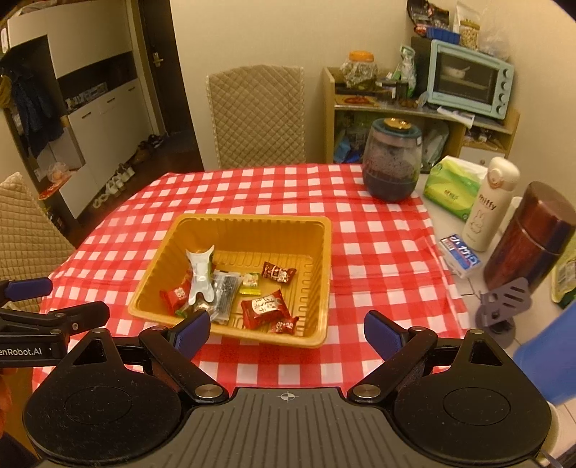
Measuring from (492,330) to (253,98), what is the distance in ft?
3.815

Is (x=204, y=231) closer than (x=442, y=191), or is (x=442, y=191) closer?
(x=204, y=231)

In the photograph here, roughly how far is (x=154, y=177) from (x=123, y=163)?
485 mm

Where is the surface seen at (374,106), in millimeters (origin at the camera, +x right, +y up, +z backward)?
(337, 551, -904)

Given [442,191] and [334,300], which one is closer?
[334,300]

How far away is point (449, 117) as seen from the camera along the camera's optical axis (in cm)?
87.3

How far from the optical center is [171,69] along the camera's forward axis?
234.4 centimetres

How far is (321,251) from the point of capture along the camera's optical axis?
387 millimetres

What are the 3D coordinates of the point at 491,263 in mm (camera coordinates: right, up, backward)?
(361, -27, -377)

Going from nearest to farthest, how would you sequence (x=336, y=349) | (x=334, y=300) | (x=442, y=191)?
(x=336, y=349), (x=334, y=300), (x=442, y=191)

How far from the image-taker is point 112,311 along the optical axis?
0.393 m

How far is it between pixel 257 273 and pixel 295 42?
118.2 centimetres

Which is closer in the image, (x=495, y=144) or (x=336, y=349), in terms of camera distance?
(x=336, y=349)

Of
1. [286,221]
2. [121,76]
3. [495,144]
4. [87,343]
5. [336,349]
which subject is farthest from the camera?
[121,76]

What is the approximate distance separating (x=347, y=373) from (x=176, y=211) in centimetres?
48.4

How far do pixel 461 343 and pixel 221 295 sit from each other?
0.347 m

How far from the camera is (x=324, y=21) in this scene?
36.13 inches

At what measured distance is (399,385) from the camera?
0.060 m

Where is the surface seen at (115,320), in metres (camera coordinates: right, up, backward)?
(-0.297, -0.123, -0.381)

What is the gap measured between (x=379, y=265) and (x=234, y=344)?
0.857ft

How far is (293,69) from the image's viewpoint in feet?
3.132

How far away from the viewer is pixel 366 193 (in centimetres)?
57.3

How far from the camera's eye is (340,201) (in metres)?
0.552
